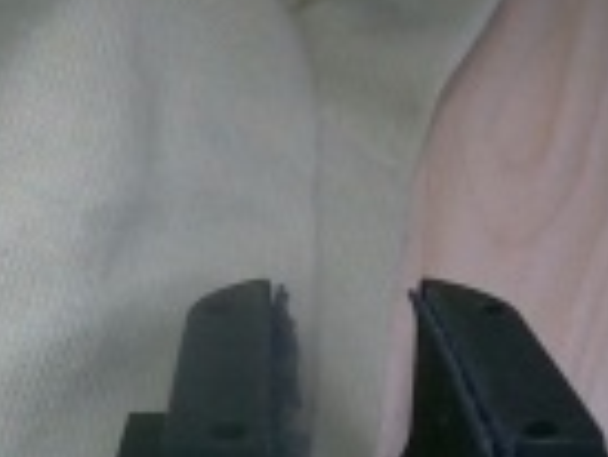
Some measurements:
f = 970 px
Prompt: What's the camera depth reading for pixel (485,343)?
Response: 8.6 cm

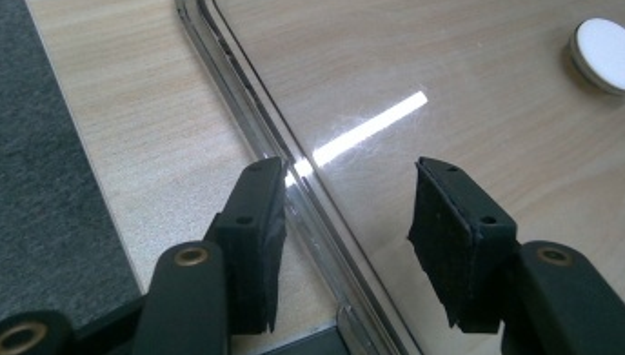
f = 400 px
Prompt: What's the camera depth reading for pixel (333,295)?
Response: 10.5 cm

